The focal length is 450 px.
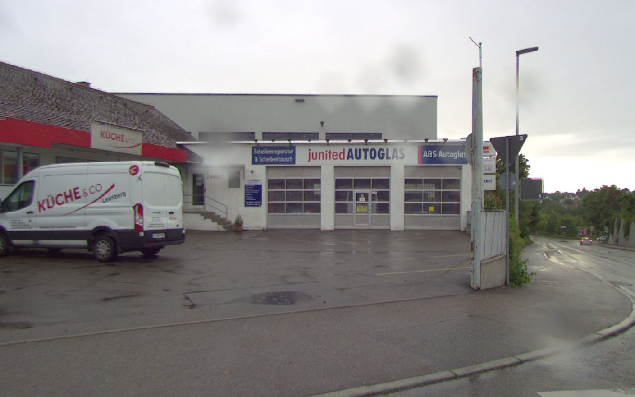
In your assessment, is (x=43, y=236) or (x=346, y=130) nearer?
(x=43, y=236)

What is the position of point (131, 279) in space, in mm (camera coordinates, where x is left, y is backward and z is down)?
(3596, -8731, 1516)

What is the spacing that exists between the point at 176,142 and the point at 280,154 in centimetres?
608

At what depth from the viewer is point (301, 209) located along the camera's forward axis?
87.6ft

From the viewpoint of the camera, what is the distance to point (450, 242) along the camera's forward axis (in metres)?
16.8

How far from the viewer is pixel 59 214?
37.7 feet

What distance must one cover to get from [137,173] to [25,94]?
1225 centimetres

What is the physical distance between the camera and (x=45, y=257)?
12.0m

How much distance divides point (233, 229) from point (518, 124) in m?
14.9

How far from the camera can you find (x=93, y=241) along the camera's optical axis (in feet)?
37.5

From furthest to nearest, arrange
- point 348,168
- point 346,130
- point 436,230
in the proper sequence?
1. point 346,130
2. point 348,168
3. point 436,230

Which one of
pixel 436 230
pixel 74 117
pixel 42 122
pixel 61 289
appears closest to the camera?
pixel 61 289

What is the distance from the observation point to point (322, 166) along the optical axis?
25.0m

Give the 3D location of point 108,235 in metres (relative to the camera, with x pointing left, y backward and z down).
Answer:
(5.15, -11.17, 0.88)

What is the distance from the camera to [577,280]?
1197cm

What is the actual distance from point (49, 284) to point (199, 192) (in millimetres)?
19686

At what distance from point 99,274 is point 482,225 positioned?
7.80 meters

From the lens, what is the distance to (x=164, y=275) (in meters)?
9.15

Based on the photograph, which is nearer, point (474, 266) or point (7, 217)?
point (474, 266)

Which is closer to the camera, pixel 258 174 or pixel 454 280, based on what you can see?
pixel 454 280

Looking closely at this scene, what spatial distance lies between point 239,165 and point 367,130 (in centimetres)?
1786

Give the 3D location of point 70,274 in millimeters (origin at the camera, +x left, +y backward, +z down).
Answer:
(5037, -9222, 1487)

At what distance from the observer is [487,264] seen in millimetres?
8426
